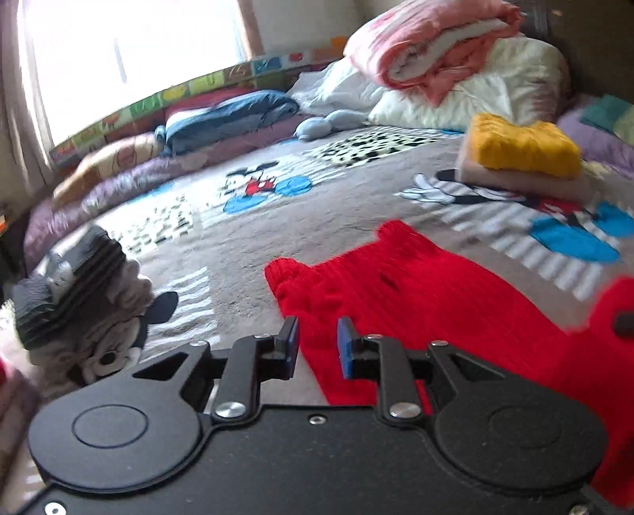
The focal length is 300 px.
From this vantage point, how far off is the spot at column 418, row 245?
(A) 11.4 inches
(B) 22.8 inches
(A)
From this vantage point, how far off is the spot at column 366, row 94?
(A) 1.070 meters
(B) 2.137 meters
(A)
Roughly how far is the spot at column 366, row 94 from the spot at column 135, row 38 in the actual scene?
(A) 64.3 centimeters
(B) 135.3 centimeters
(B)
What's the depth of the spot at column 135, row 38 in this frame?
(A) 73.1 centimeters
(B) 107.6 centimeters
(B)
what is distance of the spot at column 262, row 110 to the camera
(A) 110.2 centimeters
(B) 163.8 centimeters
(A)
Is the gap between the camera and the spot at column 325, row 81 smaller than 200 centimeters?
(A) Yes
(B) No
(A)
